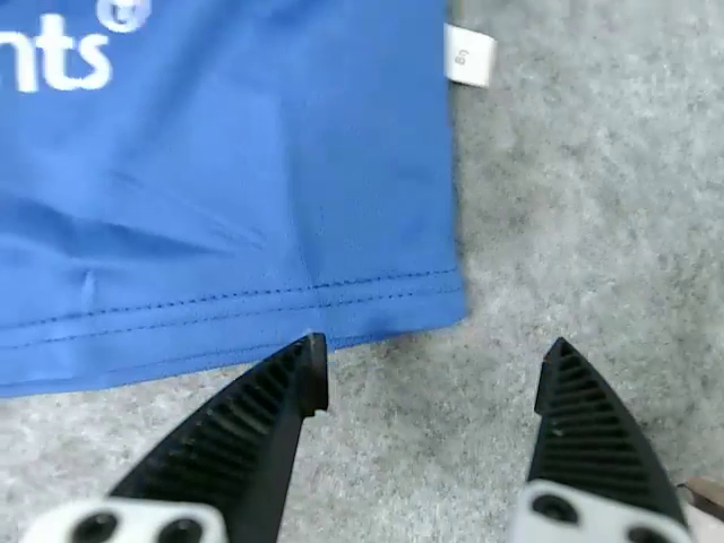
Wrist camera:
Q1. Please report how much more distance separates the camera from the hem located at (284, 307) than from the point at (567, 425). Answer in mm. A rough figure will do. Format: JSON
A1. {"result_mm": 64}

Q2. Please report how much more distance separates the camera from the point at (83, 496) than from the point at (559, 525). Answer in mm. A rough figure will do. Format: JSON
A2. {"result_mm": 90}

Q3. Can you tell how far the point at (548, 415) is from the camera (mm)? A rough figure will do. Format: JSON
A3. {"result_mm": 100}

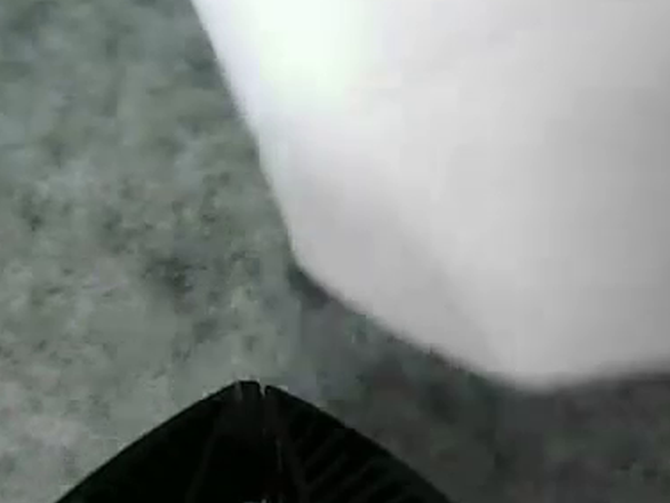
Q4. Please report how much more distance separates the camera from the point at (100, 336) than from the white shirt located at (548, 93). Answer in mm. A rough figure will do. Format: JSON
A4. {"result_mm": 21}

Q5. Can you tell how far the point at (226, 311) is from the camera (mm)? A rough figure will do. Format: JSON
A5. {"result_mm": 149}

